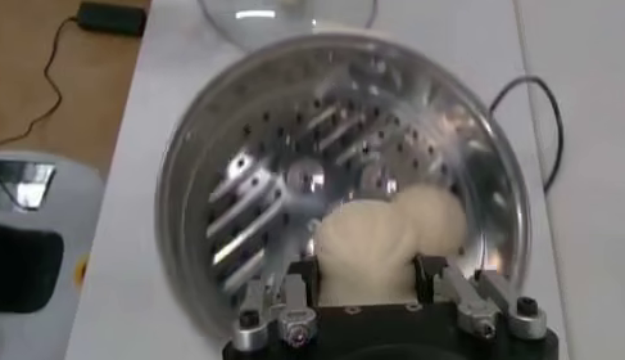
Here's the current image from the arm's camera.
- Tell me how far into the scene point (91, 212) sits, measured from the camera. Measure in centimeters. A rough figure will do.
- 100 centimeters
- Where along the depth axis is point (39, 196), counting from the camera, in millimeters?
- 1017 millimeters
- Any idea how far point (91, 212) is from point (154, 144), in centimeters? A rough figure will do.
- 55 centimeters
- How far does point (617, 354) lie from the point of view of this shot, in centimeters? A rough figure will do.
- 46 centimeters
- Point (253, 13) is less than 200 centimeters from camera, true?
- yes
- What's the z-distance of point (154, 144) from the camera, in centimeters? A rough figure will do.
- 56 centimeters
